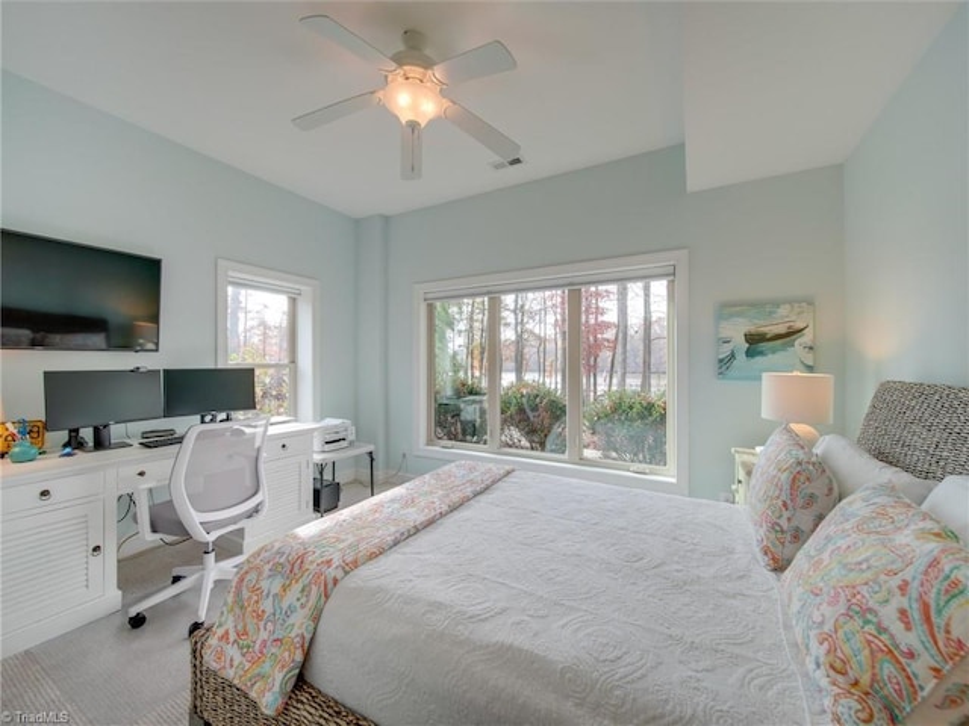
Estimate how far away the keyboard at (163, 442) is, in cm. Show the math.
Edges: (139, 445), (183, 438)
Actual size ≈ 26.9 cm
Apparent size = √((183 - 139)² + (445 - 438)²) = 45 px
Focal length ≈ 400 px
Depth = focal length · actual size / apparent size = 400 · 26.9 / 45 = 239.1 cm
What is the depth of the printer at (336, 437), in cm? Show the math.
Edges: (314, 435), (355, 435)
Actual size ≈ 35.2 cm
Apparent size = 355 - 314 = 41 px
Depth = focal length · actual size / apparent size = 400 · 35.2 / 41 = 343.4 cm
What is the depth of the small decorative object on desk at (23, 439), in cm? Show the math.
Edges: (23, 419), (23, 463)
Actual size ≈ 21.3 cm
Apparent size = 463 - 419 = 44 px
Depth = focal length · actual size / apparent size = 400 · 21.3 / 44 = 193.6 cm
